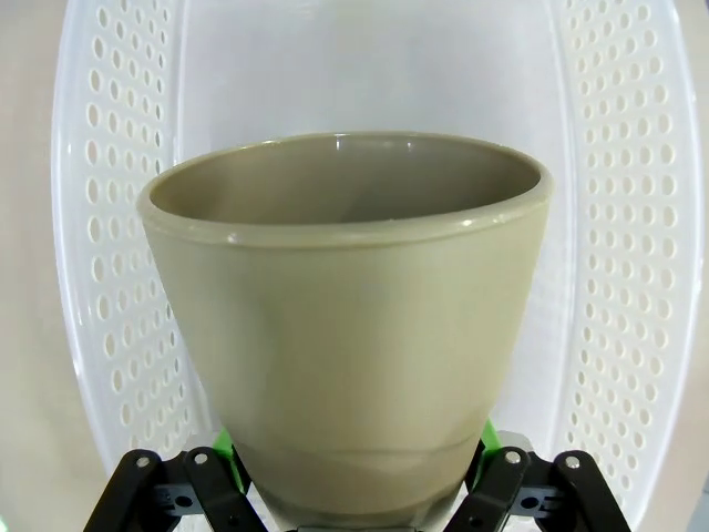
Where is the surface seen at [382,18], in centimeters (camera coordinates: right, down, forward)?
(1.3, -12.6, 16.5)

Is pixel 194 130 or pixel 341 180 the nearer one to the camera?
pixel 341 180

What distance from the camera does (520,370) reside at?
0.19m

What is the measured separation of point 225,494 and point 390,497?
39mm

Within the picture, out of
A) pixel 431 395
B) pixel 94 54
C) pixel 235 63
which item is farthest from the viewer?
pixel 235 63

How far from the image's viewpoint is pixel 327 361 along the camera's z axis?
0.06m

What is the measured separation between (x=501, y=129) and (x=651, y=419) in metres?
0.15

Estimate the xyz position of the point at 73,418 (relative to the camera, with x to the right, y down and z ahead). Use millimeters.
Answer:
(-154, 76, 171)

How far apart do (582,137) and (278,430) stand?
19.1 cm

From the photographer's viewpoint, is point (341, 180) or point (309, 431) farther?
point (341, 180)

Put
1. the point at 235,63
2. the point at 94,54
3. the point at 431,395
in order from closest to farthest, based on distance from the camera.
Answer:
1. the point at 431,395
2. the point at 94,54
3. the point at 235,63

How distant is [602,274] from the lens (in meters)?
0.17

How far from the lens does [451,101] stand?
0.568 feet

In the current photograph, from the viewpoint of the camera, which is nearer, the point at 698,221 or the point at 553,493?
the point at 553,493

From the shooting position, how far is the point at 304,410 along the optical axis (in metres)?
0.07

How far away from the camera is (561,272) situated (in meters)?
0.19

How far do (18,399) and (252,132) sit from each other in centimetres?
20.3

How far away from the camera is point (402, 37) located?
0.548 feet

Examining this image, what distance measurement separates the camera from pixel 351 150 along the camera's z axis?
11.3cm

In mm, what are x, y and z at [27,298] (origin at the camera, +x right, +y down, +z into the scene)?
(-175, 10, 162)

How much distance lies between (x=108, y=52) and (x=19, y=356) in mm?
170

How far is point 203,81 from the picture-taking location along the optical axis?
161 mm

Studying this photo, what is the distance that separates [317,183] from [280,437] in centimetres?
7.4
